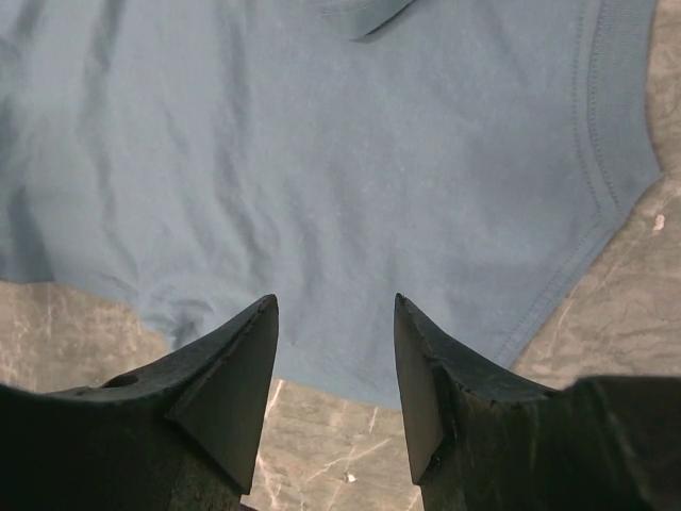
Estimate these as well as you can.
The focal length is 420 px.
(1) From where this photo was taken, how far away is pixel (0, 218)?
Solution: 17.5 inches
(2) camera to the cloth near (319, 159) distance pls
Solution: 10.3 inches
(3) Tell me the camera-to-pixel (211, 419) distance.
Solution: 3.1 inches
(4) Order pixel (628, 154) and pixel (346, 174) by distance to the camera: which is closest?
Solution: pixel (628, 154)
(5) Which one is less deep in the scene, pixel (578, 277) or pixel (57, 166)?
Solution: pixel (578, 277)
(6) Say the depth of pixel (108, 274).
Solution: 15.1 inches
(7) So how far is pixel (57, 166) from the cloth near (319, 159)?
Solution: 10.9 inches
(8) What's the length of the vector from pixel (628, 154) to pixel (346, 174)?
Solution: 5.8 inches
